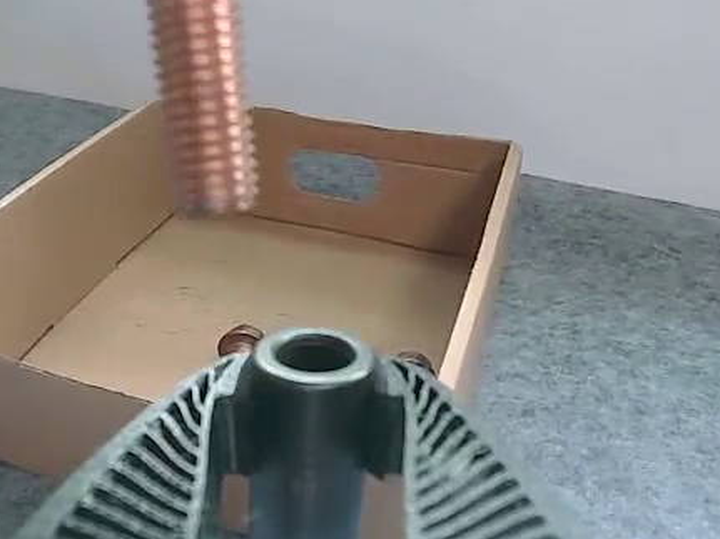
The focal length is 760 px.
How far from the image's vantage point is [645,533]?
257mm

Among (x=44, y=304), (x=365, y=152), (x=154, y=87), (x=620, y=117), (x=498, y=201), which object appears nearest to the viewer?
(x=498, y=201)

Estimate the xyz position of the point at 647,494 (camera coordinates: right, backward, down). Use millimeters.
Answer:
(100, -269, 78)

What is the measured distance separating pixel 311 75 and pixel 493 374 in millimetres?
244

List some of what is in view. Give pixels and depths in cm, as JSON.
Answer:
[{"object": "dark sleeve", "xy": [309, 444], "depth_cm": 11.1}]

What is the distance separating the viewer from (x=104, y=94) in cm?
53.8

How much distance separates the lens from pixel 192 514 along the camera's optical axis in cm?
9.2

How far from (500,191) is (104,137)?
18.2cm

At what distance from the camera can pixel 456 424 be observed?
0.357ft

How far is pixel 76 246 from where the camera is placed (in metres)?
0.346

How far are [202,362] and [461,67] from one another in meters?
0.231

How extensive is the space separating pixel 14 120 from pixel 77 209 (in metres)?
0.235

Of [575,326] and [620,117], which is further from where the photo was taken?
[620,117]

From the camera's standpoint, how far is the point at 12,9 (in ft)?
1.726

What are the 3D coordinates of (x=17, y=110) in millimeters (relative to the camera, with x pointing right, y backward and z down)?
(-245, -545, -114)

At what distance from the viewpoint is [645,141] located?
16.66 inches

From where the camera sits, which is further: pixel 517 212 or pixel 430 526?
pixel 517 212

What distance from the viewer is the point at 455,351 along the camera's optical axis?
22.8cm
